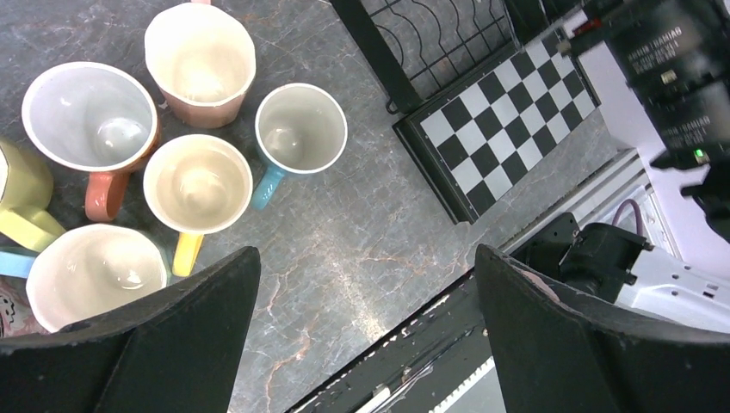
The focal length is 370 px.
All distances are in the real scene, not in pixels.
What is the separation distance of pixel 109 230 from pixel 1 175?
0.234 feet

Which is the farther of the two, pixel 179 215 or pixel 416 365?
pixel 416 365

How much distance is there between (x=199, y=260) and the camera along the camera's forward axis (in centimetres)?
38.5

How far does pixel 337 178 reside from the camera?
447 mm

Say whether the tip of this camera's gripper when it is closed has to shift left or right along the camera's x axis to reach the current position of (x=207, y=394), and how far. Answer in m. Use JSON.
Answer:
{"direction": "left", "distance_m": 0.043}

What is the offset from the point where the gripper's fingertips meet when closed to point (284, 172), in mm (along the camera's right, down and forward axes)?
(-75, -50, 182)

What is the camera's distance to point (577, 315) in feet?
0.260

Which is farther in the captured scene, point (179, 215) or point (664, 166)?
point (179, 215)

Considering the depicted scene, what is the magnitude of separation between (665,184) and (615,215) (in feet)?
0.393

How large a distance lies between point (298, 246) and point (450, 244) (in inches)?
8.09

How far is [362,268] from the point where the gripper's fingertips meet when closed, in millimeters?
310

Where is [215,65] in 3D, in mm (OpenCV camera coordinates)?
(-154, -141, 368)

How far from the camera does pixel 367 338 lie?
1.480ft

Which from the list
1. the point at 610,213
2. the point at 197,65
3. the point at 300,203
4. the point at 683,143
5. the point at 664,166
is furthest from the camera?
the point at 610,213

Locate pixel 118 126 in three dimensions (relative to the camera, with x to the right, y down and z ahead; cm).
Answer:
(-24.4, -7.8, 35.7)

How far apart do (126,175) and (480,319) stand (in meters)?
0.451

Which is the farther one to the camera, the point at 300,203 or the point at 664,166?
the point at 300,203

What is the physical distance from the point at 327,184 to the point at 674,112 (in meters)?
0.323

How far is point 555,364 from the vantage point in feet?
0.278

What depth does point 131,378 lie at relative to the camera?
69 millimetres

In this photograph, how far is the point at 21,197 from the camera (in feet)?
0.873

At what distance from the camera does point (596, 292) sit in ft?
1.376

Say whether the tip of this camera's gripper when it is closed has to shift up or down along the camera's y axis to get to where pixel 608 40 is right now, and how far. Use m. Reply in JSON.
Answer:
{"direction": "up", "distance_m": 0.128}

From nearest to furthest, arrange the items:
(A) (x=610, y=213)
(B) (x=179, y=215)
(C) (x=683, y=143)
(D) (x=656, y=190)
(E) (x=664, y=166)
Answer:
(C) (x=683, y=143)
(E) (x=664, y=166)
(B) (x=179, y=215)
(A) (x=610, y=213)
(D) (x=656, y=190)

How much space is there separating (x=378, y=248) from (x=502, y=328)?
346mm

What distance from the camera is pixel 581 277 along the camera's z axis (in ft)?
1.418

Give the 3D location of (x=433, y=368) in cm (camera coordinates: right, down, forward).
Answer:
(8.1, 20.8, 47.9)
